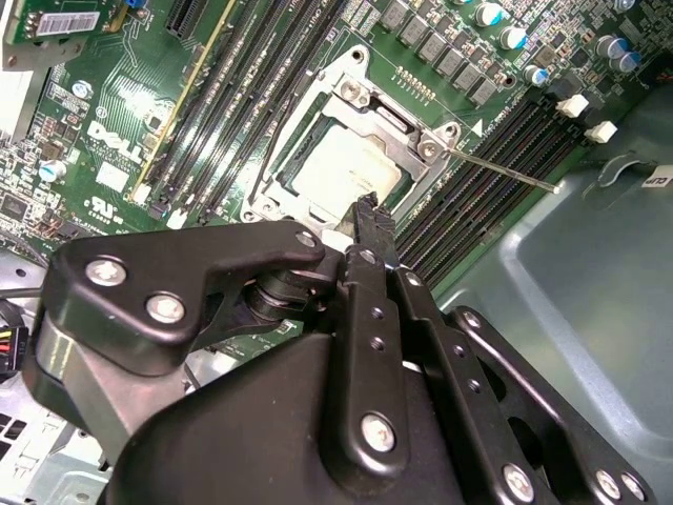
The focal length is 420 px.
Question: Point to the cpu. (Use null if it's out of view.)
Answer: column 352, row 169

